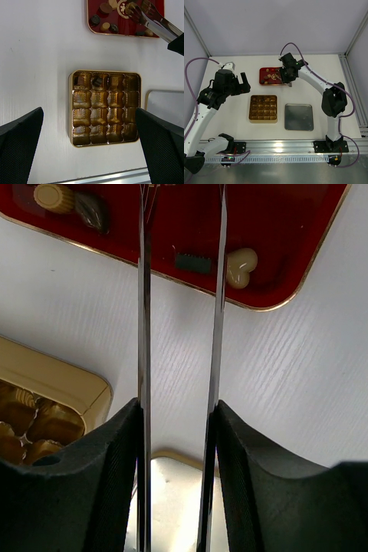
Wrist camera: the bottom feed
Q: State whether the red rectangular tray located at (289, 230) appears left or right of the gripper.
A: right
Q: Forward gap along the gripper's pointing direction between gripper tips and the red rectangular tray located at (289, 230)?
A: 0.128 metres
